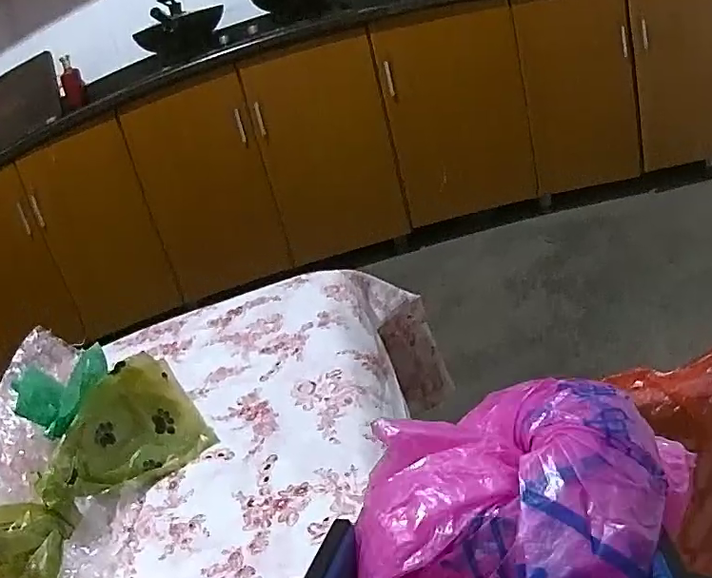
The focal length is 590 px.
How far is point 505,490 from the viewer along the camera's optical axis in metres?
0.098

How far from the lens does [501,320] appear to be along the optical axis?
1.343 m

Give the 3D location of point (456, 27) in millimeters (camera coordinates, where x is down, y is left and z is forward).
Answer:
(-760, -246, 1558)

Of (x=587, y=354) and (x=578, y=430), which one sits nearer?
(x=578, y=430)

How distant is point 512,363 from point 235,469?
943 millimetres

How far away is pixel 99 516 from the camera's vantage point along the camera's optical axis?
1.027ft

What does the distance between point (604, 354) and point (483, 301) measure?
15.41 inches

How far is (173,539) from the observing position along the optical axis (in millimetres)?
294

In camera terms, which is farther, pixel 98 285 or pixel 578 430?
pixel 98 285

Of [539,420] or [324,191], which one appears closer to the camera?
[539,420]

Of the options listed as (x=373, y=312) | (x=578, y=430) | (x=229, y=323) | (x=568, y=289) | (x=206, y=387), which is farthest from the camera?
(x=568, y=289)

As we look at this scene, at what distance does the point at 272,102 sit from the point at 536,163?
816 millimetres

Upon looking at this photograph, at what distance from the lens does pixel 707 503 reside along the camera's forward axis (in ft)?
0.927

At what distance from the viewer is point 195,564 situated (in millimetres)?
273

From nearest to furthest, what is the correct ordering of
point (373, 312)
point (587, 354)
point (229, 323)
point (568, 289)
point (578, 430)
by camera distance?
1. point (578, 430)
2. point (229, 323)
3. point (373, 312)
4. point (587, 354)
5. point (568, 289)

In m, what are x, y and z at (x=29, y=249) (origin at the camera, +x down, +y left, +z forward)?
(-0.165, 1.066, 1.693)

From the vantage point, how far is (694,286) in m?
1.244

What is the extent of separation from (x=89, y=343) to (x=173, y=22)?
3.434 ft

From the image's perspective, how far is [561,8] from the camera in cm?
153.9

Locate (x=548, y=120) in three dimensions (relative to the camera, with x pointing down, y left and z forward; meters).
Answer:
(-0.533, -0.562, 1.685)

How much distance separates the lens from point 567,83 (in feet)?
5.376

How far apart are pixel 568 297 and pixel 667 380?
113.2 centimetres

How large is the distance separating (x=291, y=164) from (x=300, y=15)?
0.523m
